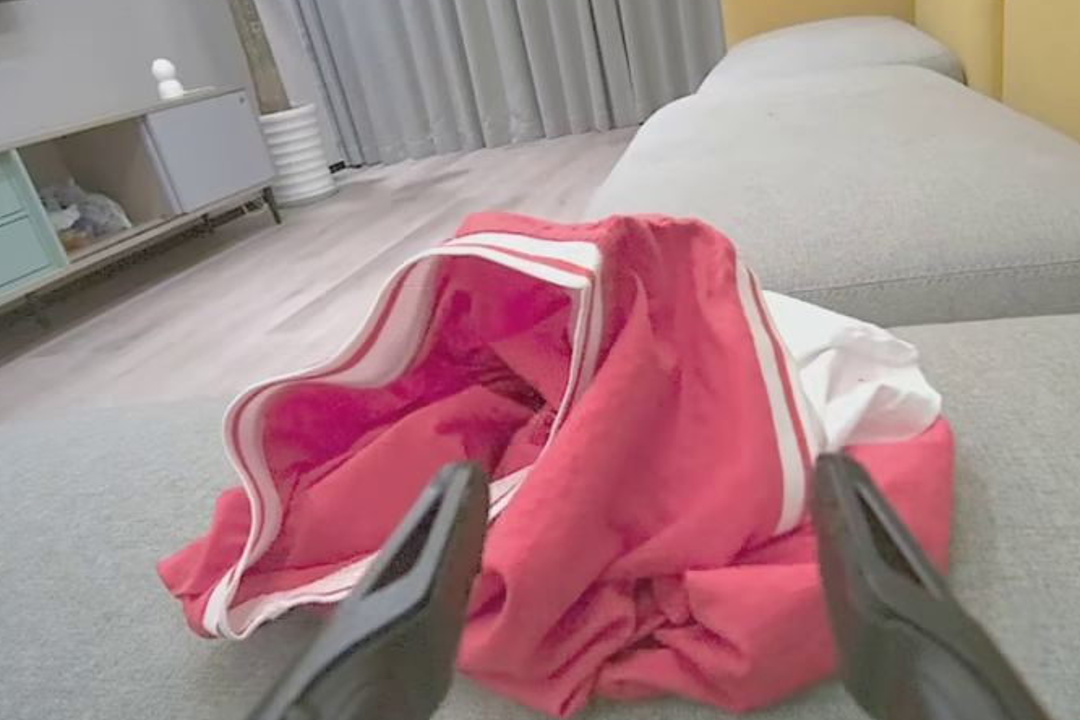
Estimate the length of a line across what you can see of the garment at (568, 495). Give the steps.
Actual size ≈ 13.2 cm
Opposite edges: (521, 702), (632, 215)
Size in the image = √((632 − 521)² + (702 − 215)²) = 499 px
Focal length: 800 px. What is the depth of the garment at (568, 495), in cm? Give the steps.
Depth = focal length × actual size / size in the image = 800 × 13.2 / 499 = 21.2 cm
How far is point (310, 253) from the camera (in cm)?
248.9
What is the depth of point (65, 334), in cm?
212.4
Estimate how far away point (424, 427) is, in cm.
25.3
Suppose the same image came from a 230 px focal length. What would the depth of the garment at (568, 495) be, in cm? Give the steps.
Depth = focal length × actual size / size in the image = 230 × 13.2 / 499 = 6.1 cm
